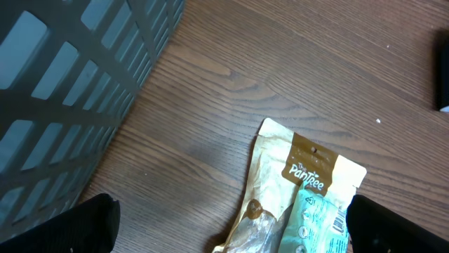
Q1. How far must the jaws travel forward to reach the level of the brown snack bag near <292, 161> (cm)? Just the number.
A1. 16.3

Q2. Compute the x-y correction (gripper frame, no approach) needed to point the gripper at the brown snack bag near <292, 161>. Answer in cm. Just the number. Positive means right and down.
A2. [8.2, 9.0]

